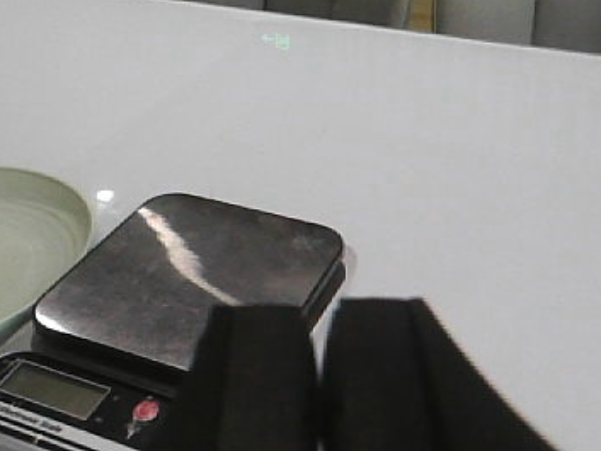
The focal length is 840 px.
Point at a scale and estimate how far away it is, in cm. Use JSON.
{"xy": [75, 393], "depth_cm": 40.9}
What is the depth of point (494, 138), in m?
0.694
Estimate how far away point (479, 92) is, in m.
0.773
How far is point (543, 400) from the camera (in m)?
0.436
